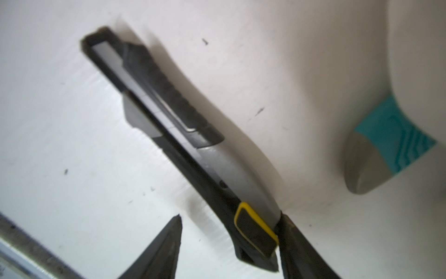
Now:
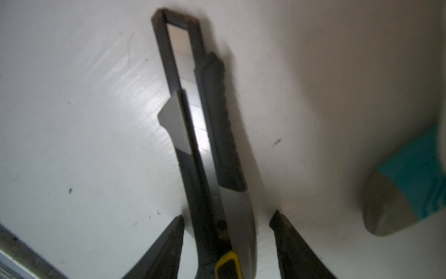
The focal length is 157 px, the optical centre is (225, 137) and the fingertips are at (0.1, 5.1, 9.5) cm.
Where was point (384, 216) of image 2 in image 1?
[362, 174]
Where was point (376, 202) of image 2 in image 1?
[354, 162]
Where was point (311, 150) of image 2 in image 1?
[291, 117]
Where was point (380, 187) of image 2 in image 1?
[356, 147]
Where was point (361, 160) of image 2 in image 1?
[338, 125]
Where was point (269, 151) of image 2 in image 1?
[253, 120]
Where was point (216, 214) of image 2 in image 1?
[213, 178]
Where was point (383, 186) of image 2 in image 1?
[359, 146]
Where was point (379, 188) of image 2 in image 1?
[356, 149]
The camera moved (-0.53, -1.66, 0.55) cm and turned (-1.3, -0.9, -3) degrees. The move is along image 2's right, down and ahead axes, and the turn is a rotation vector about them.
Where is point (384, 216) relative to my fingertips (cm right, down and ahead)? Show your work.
In image 1: (362, 174)
Lens distortion: small
With the camera's turn undone = (362, 174) rotated by (1.3, 0.9, 3) degrees = (364, 178)
Parallax in y = 178 - 216 = -38 px
Pixels from centre = 178 - 137 = 41 px
Depth = (focal length * move down - pixels from centre * move ahead) / parallax = (157 * (-1.66) - 41 * 0.55) / (-38) = (-260.62 - 22.55) / (-38) = -283.17 / (-38) = 7.5 cm
Right of the camera ≈ 7.6 cm
Down from the camera ≈ 3.5 cm
Offset = (right, down, depth) - fingertips = (7.6, 3.5, 7.5) - (0.1, 5.1, 9.5) = (7.5, -1.6, -2.0) cm
Between the fingers? no
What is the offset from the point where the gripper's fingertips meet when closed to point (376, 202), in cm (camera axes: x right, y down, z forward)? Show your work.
In image 1: (354, 162)
Lens distortion: small
With the camera's turn undone = (354, 162) rotated by (1.3, 0.9, 3) degrees = (356, 165)
Parallax in y = 165 - 202 = -37 px
Pixels from centre = 165 - 137 = 28 px
Depth = (focal length * move down - pixels from centre * move ahead) / parallax = (157 * (-1.66) - 28 * 0.55) / (-37) = (-260.62 - 15.4) / (-37) = -276.02 / (-37) = 7.5 cm
Right of the camera ≈ 7.2 cm
Down from the camera ≈ 2.9 cm
Offset = (right, down, depth) - fingertips = (7.2, 2.9, 7.5) - (0.1, 5.1, 9.5) = (7.1, -2.2, -2.0) cm
Between the fingers? no
